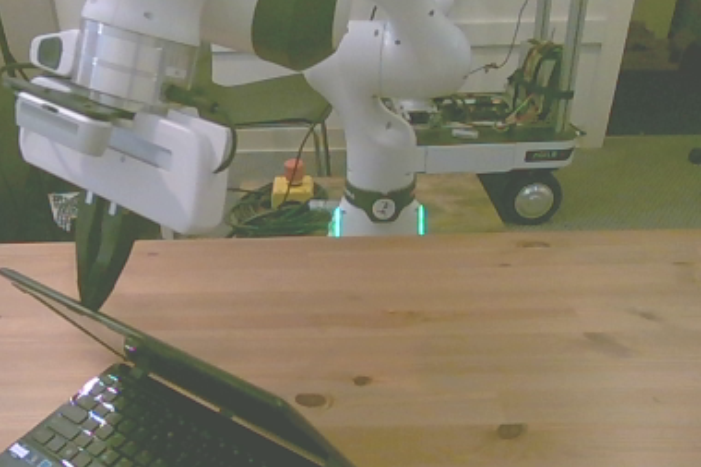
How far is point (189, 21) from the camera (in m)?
0.51
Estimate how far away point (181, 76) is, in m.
0.52
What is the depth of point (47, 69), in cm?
55.1
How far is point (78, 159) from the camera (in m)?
0.56
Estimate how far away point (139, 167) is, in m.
0.53
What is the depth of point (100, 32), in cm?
49.8
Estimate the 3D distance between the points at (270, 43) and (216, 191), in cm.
13.2
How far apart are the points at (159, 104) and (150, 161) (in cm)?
4.1
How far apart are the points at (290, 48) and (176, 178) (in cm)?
14.1
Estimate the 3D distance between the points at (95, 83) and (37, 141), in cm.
10.7
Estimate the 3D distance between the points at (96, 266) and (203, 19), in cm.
21.3
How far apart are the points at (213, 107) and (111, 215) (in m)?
0.12
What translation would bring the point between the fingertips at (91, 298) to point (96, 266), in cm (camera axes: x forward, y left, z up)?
-2.5, -1.1, 2.5
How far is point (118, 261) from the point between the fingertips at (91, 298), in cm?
4.3
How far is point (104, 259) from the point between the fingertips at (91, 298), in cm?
4.7
